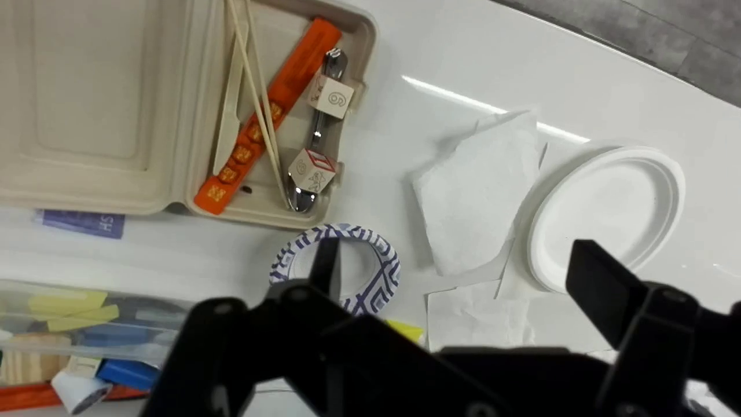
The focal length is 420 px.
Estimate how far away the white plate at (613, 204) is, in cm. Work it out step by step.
Actual size ≈ 21.8 cm
Opposite edges: (528, 240), (684, 189)
Size in pixels = √((684 − 528)² + (240 − 189)²) = 164 px
Depth = focal length × actual size ÷ size in pixels = 420 × 21.8 ÷ 164 = 55.8 cm
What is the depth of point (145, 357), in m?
0.491
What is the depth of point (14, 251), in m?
0.442
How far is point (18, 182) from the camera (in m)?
0.362
